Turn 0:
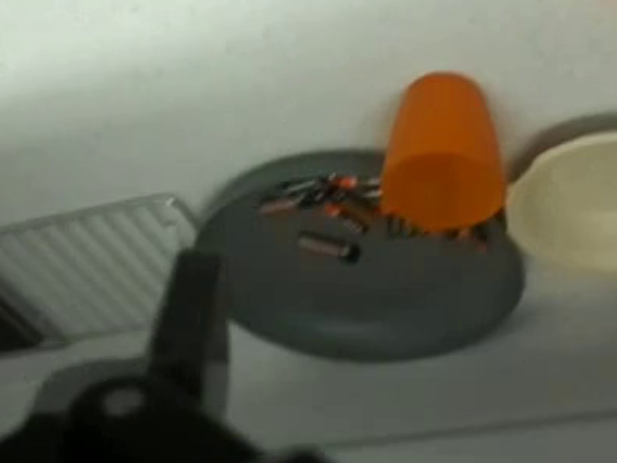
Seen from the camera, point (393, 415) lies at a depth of 91.1 centimetres.
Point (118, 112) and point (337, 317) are 24.1 centimetres apart.
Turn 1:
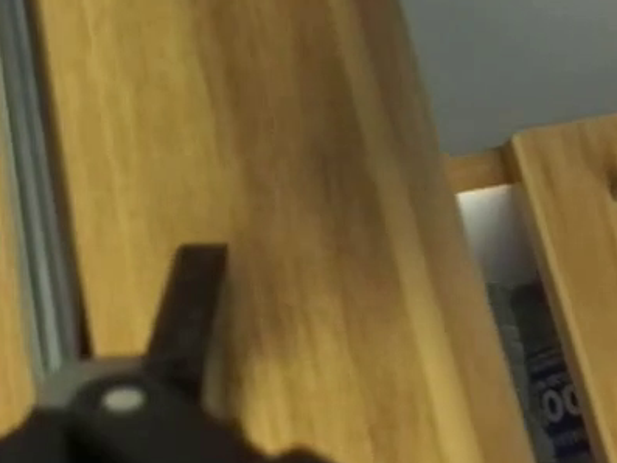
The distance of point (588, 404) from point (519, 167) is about 9.6 centimetres.
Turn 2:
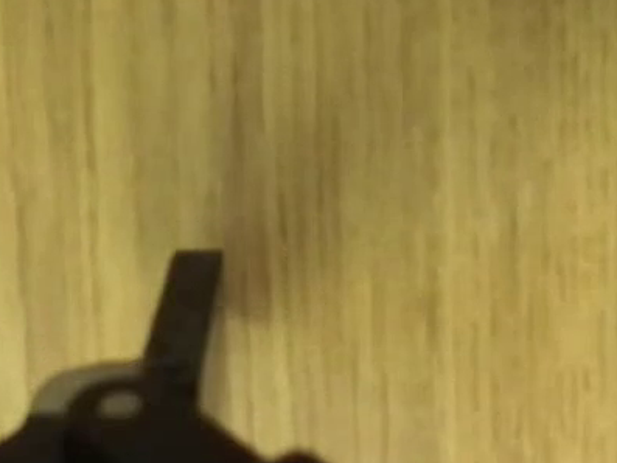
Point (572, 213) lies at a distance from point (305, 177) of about 3.8 centimetres.
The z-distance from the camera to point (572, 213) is 16.0 centimetres.
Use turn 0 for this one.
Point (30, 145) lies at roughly 84.7 centimetres from the camera.
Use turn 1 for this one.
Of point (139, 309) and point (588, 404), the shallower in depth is point (139, 309).
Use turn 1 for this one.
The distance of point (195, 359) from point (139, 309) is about 3.9 centimetres.
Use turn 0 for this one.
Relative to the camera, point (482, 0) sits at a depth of 69.1 centimetres.
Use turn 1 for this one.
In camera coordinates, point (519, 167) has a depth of 45.7 centimetres.
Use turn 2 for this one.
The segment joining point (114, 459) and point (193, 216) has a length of 6.0 centimetres.
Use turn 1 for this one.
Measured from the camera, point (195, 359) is 12.9 centimetres away.
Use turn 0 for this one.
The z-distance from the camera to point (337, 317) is 90.8 centimetres.
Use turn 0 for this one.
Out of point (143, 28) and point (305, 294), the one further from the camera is point (305, 294).
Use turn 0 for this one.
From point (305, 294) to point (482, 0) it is 30.6 centimetres.
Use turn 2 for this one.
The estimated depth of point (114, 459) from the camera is 10.9 centimetres.
